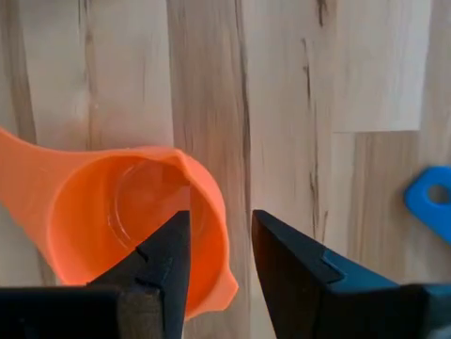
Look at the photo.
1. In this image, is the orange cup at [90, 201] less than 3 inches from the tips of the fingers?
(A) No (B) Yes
A
